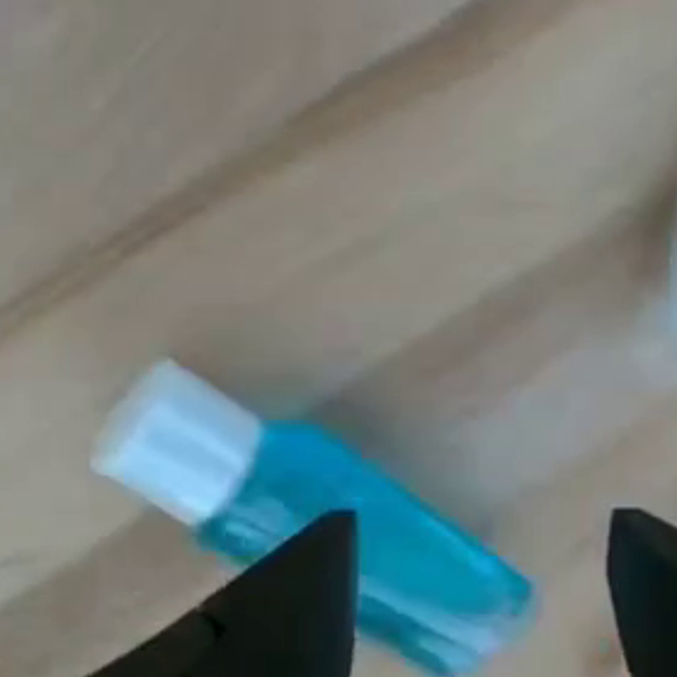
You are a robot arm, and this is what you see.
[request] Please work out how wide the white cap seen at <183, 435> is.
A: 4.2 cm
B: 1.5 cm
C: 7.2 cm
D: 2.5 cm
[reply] D
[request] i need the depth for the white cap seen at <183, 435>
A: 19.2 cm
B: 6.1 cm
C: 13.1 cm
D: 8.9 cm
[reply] C
